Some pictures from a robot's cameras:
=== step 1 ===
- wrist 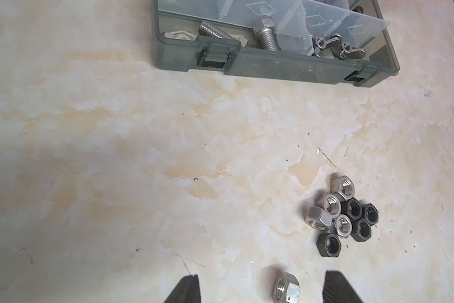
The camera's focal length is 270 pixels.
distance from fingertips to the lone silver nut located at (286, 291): 14.3 centimetres.
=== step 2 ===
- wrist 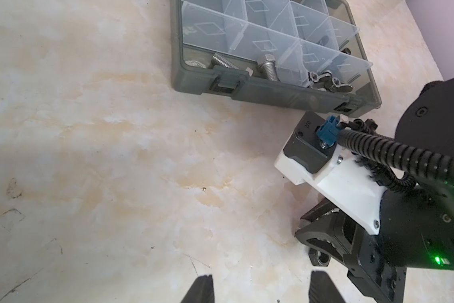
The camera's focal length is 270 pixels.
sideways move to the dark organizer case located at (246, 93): 1.1 centimetres left.
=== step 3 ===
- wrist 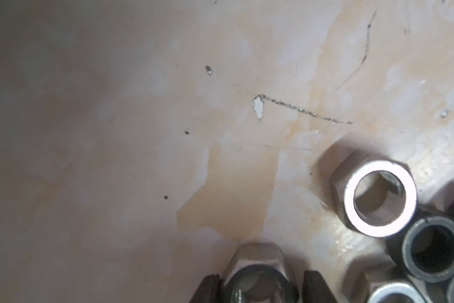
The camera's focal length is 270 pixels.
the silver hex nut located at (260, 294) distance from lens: 9.8 centimetres.
